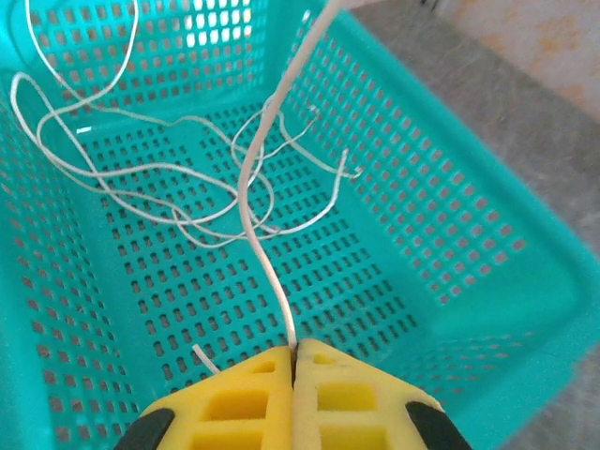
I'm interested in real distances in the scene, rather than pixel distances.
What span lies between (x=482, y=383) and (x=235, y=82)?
0.316 metres

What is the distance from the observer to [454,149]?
0.755 feet

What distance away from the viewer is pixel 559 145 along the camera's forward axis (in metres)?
0.418

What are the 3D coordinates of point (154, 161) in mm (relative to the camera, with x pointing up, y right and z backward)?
(53, -117, -304)

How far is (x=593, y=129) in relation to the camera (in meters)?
0.449

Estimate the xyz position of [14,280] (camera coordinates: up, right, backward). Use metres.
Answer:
(-0.022, -0.112, -0.145)

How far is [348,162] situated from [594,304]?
0.187 metres

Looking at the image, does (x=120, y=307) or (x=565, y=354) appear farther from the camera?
(x=120, y=307)

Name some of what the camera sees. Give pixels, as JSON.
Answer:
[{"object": "white cable", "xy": [244, 187]}]

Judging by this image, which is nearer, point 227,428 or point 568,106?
point 227,428

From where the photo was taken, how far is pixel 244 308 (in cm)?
24.8

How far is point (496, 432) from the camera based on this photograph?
13.5cm

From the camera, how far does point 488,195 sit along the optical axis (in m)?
0.218

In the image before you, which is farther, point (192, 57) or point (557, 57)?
point (557, 57)

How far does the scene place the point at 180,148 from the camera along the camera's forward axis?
1.041 ft

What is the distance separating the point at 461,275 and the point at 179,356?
0.188 m

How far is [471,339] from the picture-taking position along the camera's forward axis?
219 millimetres

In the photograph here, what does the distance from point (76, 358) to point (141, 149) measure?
19.3 cm
